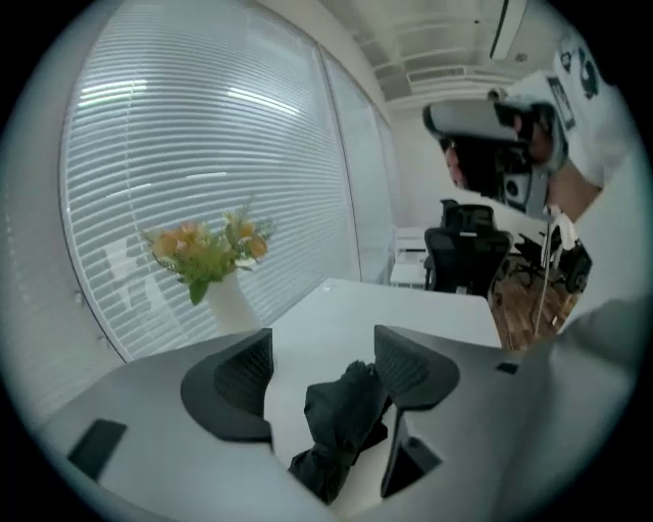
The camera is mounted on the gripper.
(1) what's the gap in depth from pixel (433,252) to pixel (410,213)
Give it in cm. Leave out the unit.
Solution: 171.0
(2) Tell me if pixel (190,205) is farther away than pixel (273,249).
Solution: no
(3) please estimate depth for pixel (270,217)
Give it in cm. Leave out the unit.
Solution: 47.0
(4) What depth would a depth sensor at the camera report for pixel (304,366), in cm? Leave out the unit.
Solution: 29.1
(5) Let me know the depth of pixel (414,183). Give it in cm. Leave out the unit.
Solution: 243.3
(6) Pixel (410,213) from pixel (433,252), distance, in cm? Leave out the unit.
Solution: 208.6
